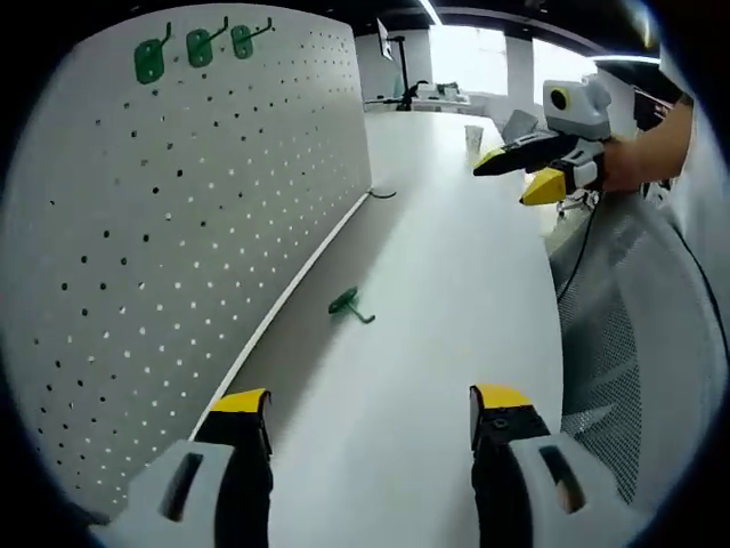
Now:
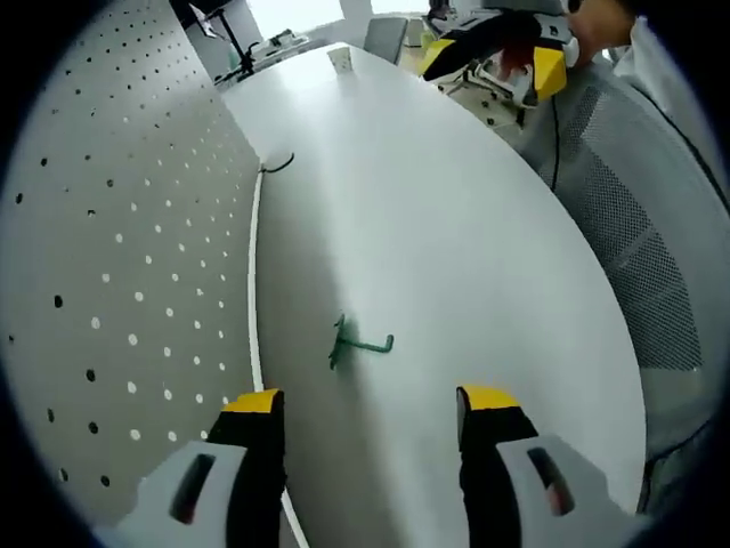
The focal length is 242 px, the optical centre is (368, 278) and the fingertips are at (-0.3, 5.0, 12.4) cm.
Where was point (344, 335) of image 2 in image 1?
[350, 301]
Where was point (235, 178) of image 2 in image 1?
[346, 185]
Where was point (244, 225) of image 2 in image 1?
[330, 225]
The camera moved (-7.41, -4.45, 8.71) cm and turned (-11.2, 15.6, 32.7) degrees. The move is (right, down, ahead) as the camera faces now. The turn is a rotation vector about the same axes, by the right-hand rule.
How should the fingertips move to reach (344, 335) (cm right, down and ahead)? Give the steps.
Match in image 1: (350, 301)
Lens distortion: small
Without the rotation = (350, 301) rotated by (11.2, -15.6, -32.7) degrees = (287, 281)
Shift in x = 287 − 344 = -57 px
Pixels from centre = 287 − 368 = -81 px
Depth = (focal length × move right − pixels from centre × move ahead) / shift = (242 × (-7.41) − (-81) × 8.71) / (-57) = (-1793.22 − (-705.51)) / (-57) = -1087.71 / (-57) = 19.1 cm
Right of the camera = (x − centre x) × depth / focal length = (344 − 368) × 19.1 / 242 = -1.9 cm
Down from the camera = (y − centre y) × depth / focal length = (335 − 278) × 19.1 / 242 = 4.5 cm
From the fingertips = (right, down, depth) − fingertips = (-1.9, 4.5, 19.1) − (-0.3, 5.0, 12.4) = (-1.6, -0.5, 6.7) cm
Between the fingers? no
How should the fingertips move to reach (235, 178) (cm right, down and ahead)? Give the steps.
Match in image 1: (346, 185)
Lens distortion: too large to triangulate
Depth by eye ≈ 24.5 cm
Right of the camera ≈ -16.3 cm
Down from the camera ≈ -12.2 cm
From the fingertips = (right, down, depth) − fingertips = (-16.3, -12.2, 24.5) − (-0.3, 5.0, 12.4) = (-16.0, -17.2, 12.1) cm
Between the fingers? no
